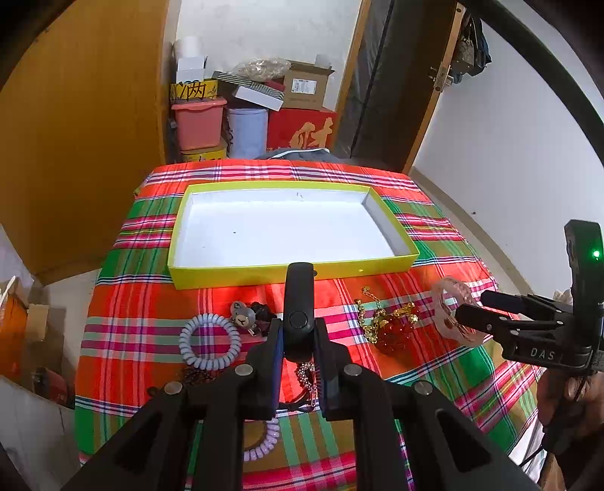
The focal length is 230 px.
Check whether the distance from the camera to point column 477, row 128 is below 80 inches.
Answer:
yes
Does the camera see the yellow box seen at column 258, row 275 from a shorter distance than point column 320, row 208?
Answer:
yes
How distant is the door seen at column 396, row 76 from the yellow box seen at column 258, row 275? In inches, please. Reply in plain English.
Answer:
About 80.7 inches, straight-line.
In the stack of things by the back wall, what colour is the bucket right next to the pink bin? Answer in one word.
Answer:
Blue
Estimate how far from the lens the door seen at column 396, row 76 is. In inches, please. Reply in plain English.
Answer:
51.0 inches.
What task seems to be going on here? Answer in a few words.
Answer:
Sorting hair accessories into a box
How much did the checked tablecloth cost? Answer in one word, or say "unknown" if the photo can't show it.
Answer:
Unknown
